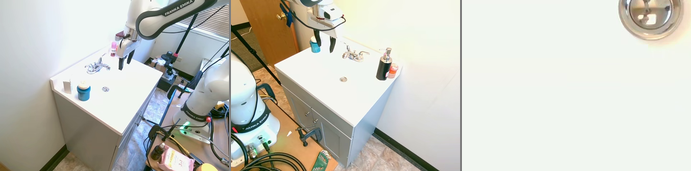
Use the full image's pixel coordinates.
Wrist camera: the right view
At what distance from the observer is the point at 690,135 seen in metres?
0.461

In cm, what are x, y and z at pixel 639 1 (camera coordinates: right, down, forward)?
(5.8, -7.8, 45.9)

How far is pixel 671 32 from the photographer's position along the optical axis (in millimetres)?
460

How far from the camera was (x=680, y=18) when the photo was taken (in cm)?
46.0

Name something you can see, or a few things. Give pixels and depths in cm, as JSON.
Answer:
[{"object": "drain", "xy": [651, 8], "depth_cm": 45.9}]

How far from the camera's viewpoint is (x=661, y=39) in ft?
1.517

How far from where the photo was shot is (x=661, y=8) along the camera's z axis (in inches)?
18.06

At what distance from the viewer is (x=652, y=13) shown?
459mm

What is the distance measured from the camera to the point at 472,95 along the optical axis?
46.4 centimetres

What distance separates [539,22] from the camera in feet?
1.518
